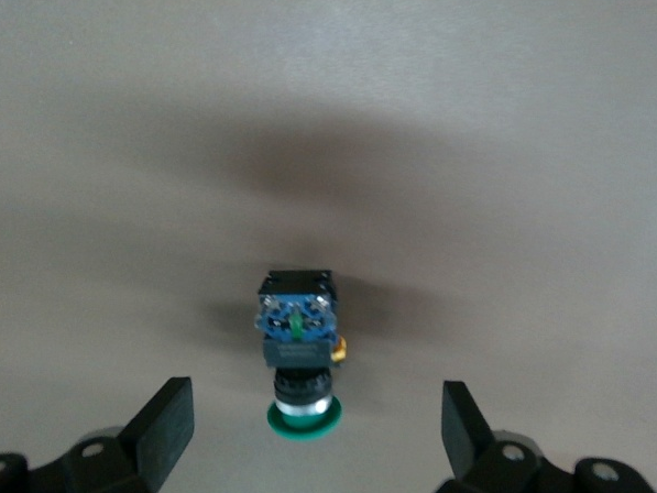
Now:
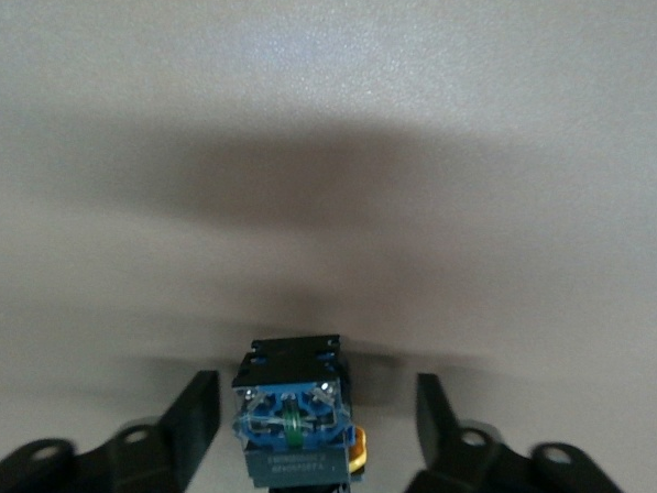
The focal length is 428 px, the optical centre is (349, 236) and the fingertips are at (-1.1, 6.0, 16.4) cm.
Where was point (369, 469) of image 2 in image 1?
[347, 368]
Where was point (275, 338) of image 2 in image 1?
[285, 270]
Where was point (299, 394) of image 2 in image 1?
[302, 303]
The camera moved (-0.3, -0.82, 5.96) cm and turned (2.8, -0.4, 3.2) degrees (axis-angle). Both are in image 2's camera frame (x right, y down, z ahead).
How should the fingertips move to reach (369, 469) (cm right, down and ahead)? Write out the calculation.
In image 1: (347, 368)
Lens distortion: small
Without the rotation = (347, 368) rotated by (-2.8, 0.4, -3.2) degrees = (358, 391)
Shift in y = 391 - 469 = -78 px
Pixels from centre = 391 - 236 = 155 px
Depth = (focal length · move down - pixels from centre · move ahead) / shift = (428 · (-0.82) - 155 · 5.96) / (-78) = (-350.96 - 923.8) / (-78) = -1274.76 / (-78) = 16.3 cm
Right of the camera = (x - centre x) · depth / focal length = (369 - 349) · 16.3 / 428 = 0.8 cm
Down from the camera = (y - centre y) · depth / focal length = (469 - 236) · 16.3 / 428 = 8.9 cm
Offset = (right, down, depth) - fingertips = (0.8, 8.9, 16.3) - (-1.1, 6.0, 16.4) = (1.9, 2.9, -0.1) cm
Is that point where the fingertips would close? no
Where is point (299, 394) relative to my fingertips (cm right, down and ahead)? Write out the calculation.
In image 1: (302, 303)
Lens distortion: small
Without the rotation = (302, 303) rotated by (-2.8, 0.4, -3.2) degrees = (309, 327)
Shift in y = 327 - 394 = -67 px
Pixels from centre = 327 - 236 = 91 px
Depth = (focal length · move down - pixels from centre · move ahead) / shift = (428 · (-0.82) - 91 · 5.96) / (-67) = (-350.96 - 542.36) / (-67) = -893.32 / (-67) = 13.3 cm
Right of the camera = (x - centre x) · depth / focal length = (299 - 349) · 13.3 / 428 = -1.6 cm
Down from the camera = (y - centre y) · depth / focal length = (394 - 236) · 13.3 / 428 = 4.9 cm
Offset = (right, down, depth) - fingertips = (-1.6, 4.9, 13.3) - (-1.1, 6.0, 16.4) = (-0.5, -1.1, -3.1) cm
Is that point where the fingertips would close? maybe
